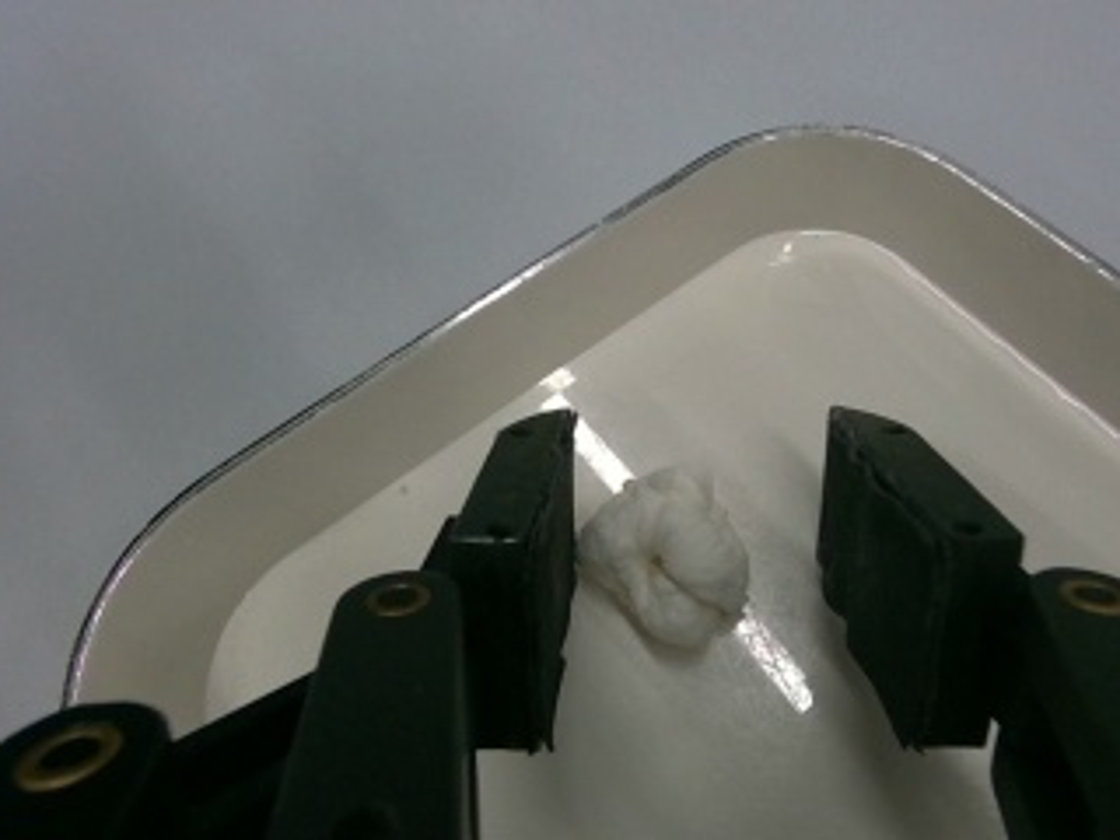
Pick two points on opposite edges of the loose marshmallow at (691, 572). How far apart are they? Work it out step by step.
Real size ≈ 2.3 cm
Edge pixels: (611, 498), (739, 617)
Apparent size = √((739 − 611)² + (617 − 498)²) = 175 px
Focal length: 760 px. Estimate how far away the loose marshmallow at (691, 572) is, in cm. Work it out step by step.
Depth = focal length × real size / apparent size = 760 × 2.3 / 175 = 10.0 cm
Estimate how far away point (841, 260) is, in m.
0.135
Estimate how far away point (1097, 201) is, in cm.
13.9
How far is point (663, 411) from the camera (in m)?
0.124
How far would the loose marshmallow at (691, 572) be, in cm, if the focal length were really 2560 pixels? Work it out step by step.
Depth = focal length × real size / apparent size = 2560 × 2.3 / 175 = 33.6 cm
